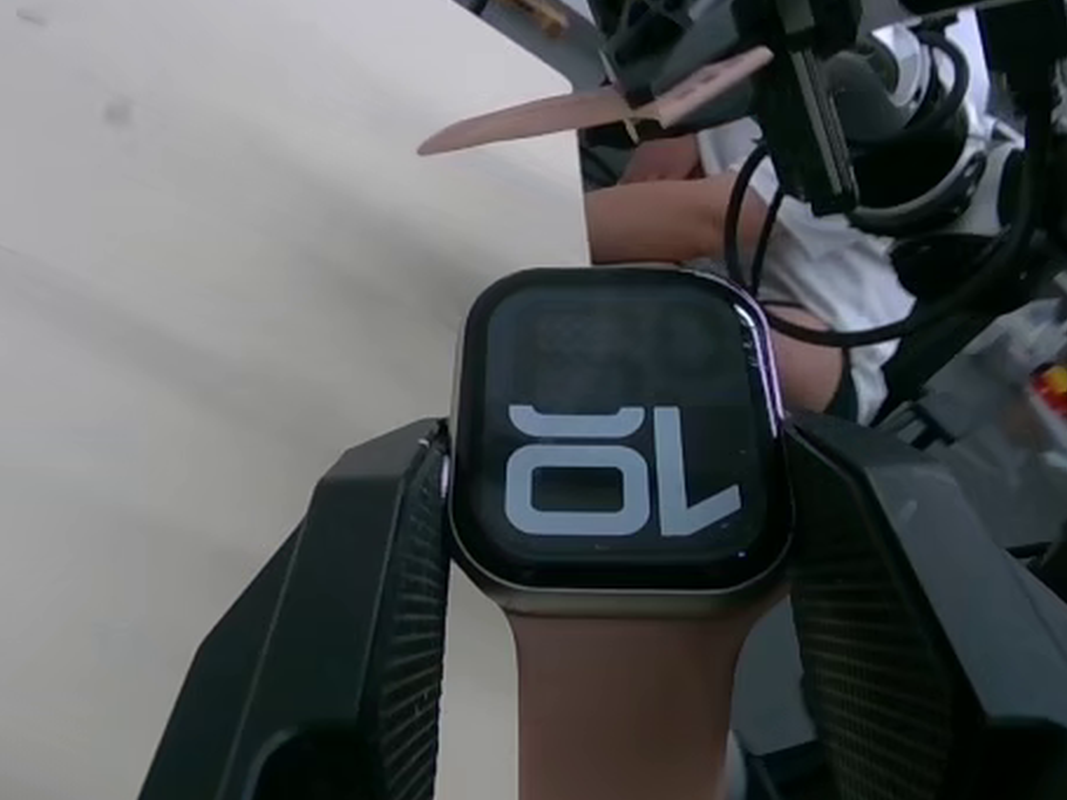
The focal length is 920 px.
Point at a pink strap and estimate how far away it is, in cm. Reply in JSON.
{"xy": [622, 695], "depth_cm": 9.3}
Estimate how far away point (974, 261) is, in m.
0.35
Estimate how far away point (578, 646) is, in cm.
9.2
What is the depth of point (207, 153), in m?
0.32
